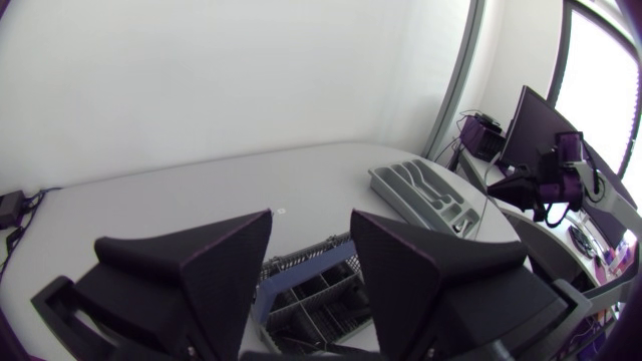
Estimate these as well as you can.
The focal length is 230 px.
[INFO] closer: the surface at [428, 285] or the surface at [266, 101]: surface at [428, 285]
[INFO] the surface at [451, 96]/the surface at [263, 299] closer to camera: surface at [263, 299]
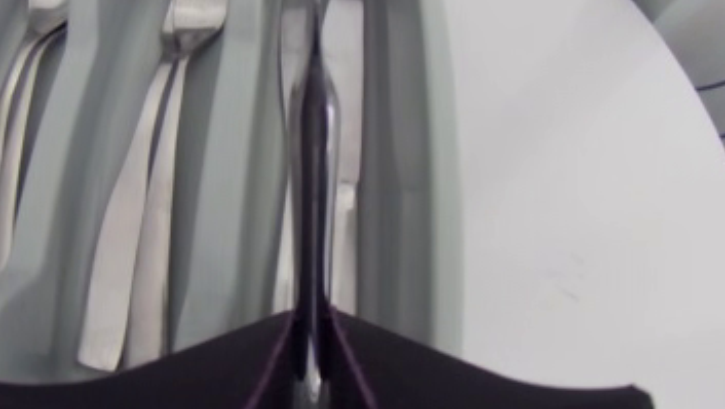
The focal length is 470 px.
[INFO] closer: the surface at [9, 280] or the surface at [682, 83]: surface at [9, 280]
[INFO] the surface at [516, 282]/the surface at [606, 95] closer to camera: surface at [516, 282]
